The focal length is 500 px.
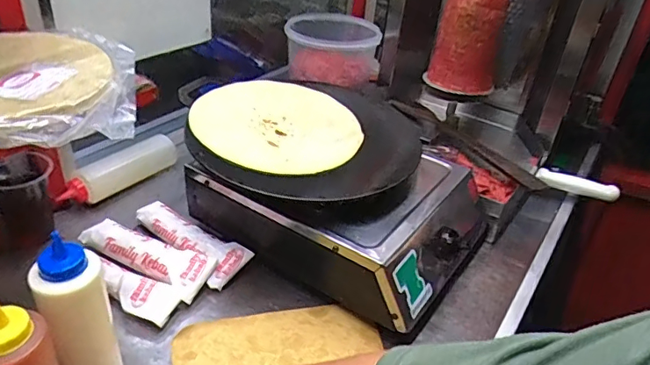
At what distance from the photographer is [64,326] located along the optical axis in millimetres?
458

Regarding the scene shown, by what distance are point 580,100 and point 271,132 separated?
0.719 m

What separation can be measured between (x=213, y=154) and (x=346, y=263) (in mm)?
233

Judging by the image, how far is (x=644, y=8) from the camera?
1.149m

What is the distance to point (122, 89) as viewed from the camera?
0.489 metres

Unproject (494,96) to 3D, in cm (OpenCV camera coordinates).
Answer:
(36.5, -18.4, 107.6)

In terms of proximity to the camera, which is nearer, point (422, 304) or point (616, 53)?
point (422, 304)

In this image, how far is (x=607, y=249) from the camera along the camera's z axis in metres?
1.162

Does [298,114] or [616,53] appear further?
[616,53]

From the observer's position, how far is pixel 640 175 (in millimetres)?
1084

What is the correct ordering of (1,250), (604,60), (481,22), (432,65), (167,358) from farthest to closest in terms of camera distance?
(604,60) → (432,65) → (481,22) → (1,250) → (167,358)

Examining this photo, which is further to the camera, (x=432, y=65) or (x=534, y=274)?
(x=432, y=65)

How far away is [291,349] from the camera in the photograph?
0.611 metres

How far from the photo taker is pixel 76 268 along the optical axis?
45.1 centimetres

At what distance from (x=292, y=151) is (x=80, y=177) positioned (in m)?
0.357

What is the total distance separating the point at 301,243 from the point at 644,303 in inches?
39.63

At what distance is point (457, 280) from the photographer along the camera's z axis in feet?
2.379

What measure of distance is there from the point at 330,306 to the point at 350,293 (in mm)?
40

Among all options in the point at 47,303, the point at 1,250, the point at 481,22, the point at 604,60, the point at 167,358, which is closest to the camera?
the point at 47,303

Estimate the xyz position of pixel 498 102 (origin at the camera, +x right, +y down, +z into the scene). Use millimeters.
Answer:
(379, -175, 1095)

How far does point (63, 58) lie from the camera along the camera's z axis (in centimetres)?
51.6

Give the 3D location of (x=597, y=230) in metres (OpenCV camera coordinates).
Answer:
(0.619, 0.109, 1.138)

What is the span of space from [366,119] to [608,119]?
0.744m
